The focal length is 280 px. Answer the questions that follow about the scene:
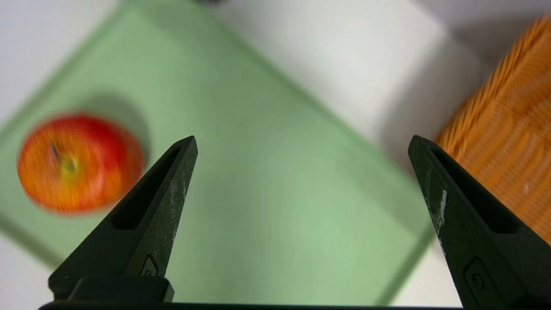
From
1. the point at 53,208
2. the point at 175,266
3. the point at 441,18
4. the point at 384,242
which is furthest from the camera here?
the point at 441,18

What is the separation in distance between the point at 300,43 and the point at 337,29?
46 millimetres

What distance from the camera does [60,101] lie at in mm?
259

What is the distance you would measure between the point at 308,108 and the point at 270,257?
0.503 ft

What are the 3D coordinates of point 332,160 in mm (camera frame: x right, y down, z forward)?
(56, 4, 285)

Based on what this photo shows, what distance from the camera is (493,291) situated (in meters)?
0.07

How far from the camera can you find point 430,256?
11.47 inches

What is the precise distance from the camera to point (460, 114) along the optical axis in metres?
0.22

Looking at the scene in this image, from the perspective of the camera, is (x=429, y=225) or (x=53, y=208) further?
(x=429, y=225)

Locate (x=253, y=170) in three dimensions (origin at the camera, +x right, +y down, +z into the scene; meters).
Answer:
(-0.024, 0.013, 0.275)

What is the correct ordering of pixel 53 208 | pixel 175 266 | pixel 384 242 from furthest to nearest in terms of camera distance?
pixel 384 242, pixel 175 266, pixel 53 208

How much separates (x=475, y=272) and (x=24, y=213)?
1.086 feet

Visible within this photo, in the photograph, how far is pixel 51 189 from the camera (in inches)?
7.58

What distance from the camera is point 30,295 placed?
24.7 centimetres

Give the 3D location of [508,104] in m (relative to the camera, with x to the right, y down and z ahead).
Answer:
(0.247, -0.056, 0.296)

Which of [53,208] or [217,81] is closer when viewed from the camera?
[53,208]

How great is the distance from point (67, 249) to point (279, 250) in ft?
0.63

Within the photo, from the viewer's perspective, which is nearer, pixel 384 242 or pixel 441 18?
pixel 384 242

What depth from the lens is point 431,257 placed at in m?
0.29

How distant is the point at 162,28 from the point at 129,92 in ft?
0.24

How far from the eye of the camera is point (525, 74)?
0.866ft

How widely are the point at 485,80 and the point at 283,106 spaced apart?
9.14 inches

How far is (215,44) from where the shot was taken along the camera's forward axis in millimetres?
281
